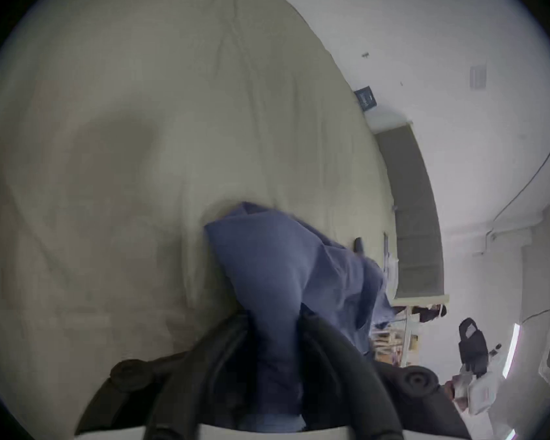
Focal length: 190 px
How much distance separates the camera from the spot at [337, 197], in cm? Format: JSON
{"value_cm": 27.6}

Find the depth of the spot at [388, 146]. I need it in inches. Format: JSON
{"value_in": 40.8}

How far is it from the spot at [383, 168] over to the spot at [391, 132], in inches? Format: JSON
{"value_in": 14.8}

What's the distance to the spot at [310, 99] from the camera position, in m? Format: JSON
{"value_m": 0.255}

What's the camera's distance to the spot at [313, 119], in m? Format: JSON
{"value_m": 0.245}

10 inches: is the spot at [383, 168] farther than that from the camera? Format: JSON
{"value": true}

